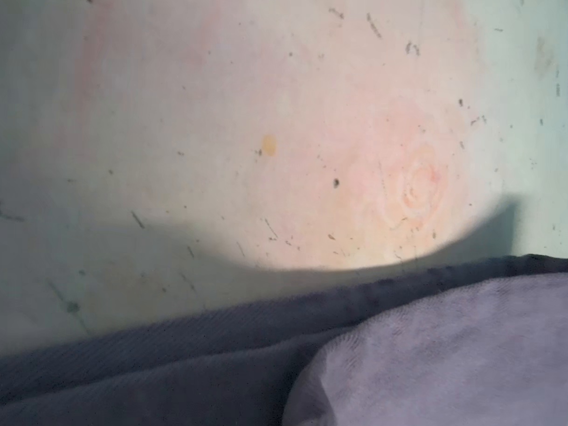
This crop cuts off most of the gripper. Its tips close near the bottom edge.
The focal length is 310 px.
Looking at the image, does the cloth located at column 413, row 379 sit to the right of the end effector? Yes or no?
yes

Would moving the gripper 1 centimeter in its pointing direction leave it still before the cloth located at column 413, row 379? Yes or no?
yes

